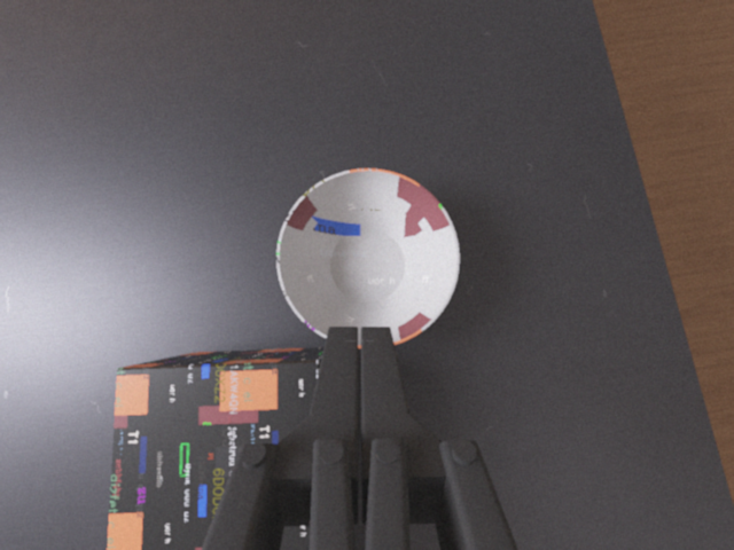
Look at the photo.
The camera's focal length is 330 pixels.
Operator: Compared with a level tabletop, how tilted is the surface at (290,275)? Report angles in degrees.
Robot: 63
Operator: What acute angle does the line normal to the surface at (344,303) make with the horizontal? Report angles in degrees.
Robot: 48
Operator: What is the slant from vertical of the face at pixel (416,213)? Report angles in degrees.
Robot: 36
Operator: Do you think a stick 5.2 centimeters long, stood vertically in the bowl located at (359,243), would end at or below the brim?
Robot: no
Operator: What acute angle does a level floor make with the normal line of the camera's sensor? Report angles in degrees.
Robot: 83
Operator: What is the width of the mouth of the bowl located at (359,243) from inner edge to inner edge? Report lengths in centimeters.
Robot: 8.8
